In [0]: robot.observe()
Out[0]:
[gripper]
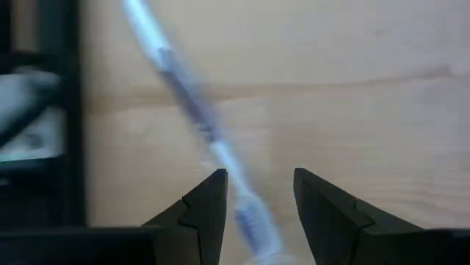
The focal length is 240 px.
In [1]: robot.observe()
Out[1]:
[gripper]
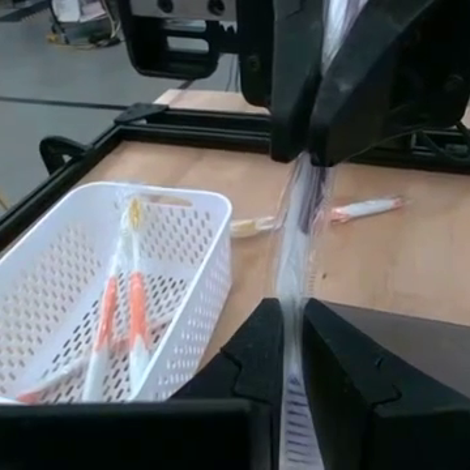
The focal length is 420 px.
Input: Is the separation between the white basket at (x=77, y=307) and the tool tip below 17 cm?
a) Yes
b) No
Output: b)
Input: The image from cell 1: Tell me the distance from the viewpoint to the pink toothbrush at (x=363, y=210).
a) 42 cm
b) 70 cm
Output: a)
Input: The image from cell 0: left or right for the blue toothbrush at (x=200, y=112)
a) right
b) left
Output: b)
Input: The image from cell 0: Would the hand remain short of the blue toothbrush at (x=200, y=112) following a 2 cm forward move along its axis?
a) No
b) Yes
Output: b)
